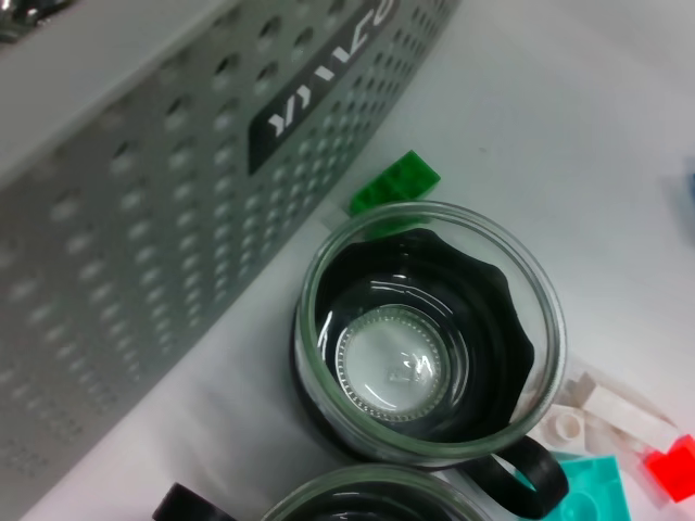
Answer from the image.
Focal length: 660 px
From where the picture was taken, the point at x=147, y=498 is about 19.5 centimeters away.
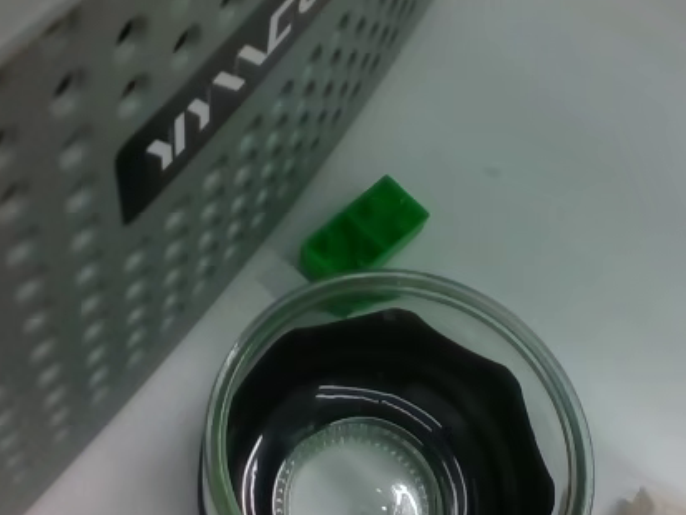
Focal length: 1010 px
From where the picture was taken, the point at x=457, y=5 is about 31.0 centimeters away.
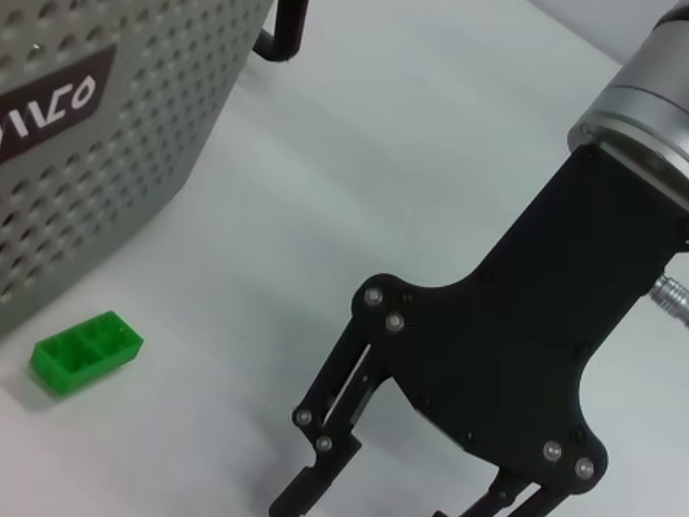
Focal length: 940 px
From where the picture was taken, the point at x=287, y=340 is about 36.2 centimeters away.
